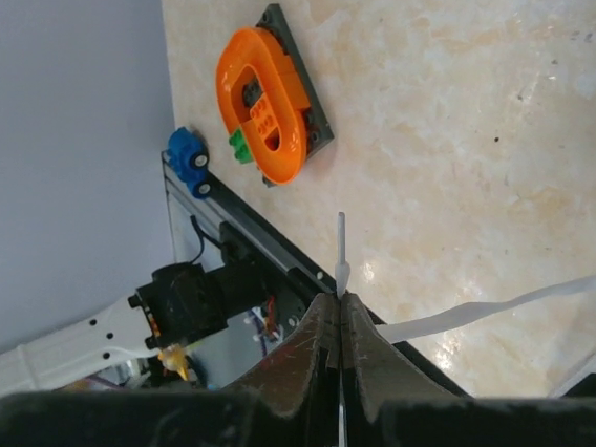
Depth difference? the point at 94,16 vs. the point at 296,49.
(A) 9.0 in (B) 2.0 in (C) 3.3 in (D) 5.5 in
A
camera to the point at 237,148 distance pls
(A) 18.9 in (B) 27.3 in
A
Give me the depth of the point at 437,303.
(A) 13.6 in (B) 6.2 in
A
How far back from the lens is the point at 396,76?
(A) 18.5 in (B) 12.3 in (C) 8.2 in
B
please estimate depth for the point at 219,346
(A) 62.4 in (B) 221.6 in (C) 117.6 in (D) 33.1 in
D
